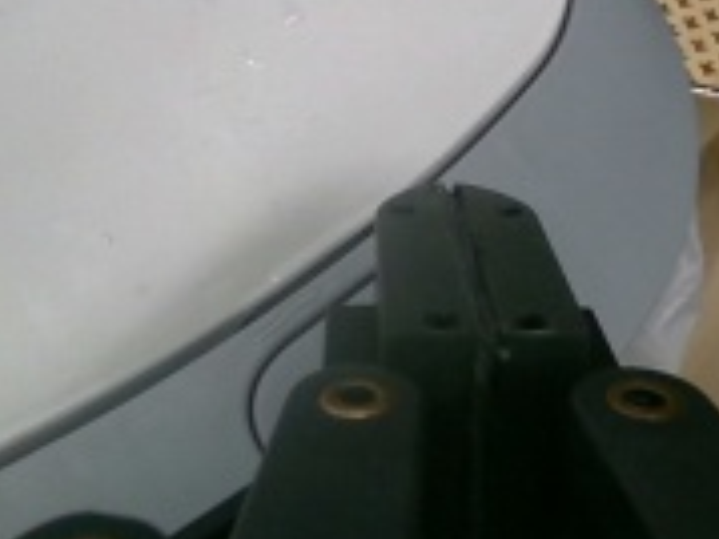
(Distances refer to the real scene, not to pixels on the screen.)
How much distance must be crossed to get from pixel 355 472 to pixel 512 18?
0.310 feet

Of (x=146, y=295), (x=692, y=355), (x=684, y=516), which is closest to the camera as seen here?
(x=684, y=516)

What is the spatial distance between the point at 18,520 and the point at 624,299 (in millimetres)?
85

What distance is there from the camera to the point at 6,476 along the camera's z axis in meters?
0.101

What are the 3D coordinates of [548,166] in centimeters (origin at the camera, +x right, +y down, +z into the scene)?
(2.8, -1.5, 13.0)

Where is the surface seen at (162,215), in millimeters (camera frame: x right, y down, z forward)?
(-26, -7, 115)

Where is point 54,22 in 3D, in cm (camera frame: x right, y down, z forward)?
(-4.4, -3.6, 12.4)

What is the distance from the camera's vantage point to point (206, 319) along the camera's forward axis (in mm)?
111

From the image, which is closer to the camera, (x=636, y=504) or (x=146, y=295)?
(x=636, y=504)

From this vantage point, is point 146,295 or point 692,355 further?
point 692,355

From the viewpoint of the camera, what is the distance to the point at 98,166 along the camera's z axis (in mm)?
116

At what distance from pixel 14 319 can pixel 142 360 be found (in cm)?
1.6

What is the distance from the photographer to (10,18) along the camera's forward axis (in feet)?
0.403

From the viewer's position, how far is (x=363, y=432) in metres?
0.069

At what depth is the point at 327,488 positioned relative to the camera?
64 millimetres

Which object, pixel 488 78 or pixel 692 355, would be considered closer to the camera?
pixel 488 78

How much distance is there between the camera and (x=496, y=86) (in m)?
0.132

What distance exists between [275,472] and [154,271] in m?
0.053

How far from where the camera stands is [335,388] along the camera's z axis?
0.074m

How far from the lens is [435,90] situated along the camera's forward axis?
12.9 cm

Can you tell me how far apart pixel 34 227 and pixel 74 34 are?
0.101ft

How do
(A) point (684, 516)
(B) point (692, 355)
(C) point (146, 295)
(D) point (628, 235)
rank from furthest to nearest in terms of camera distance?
(B) point (692, 355) → (D) point (628, 235) → (C) point (146, 295) → (A) point (684, 516)
